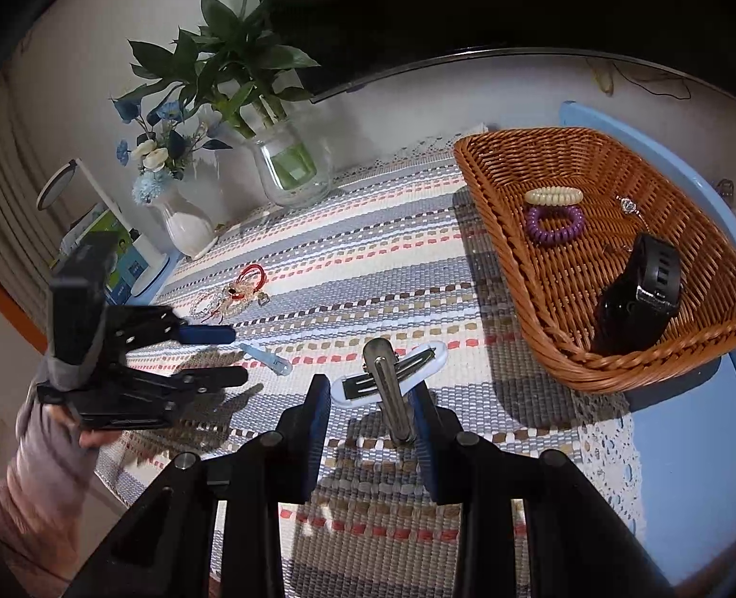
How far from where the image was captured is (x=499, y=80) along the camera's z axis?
33.9 cm

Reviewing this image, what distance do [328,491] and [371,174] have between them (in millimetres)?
465

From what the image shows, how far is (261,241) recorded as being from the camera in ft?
1.49

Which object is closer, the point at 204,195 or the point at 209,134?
the point at 209,134

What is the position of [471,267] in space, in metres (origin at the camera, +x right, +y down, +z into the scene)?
(0.088, -0.028, 0.240)

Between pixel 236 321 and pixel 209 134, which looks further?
pixel 209 134

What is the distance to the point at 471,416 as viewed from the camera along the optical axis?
0.16 meters

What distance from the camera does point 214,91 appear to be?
0.31 metres

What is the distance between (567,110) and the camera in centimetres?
29.3

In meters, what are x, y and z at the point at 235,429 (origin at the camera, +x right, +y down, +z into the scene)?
(-0.111, 0.108, 0.210)

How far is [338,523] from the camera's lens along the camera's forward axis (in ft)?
0.44

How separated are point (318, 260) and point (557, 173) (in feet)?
0.99

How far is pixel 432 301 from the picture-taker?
0.754ft

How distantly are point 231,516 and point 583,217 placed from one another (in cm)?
27.1

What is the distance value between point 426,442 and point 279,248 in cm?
37.6

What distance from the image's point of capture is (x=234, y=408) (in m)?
0.23

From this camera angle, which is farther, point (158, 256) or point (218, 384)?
point (158, 256)

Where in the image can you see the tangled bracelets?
[236, 293]
